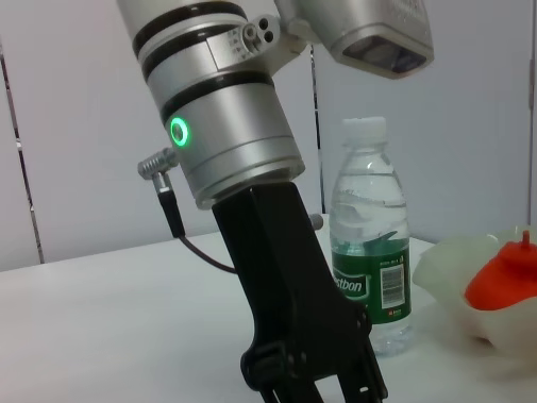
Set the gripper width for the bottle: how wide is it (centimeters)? The bottle: about 5.9 cm.
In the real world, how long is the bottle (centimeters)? Somewhere around 17.5 cm.
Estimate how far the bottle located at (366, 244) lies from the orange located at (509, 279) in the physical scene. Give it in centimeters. Just about 11.6 cm.
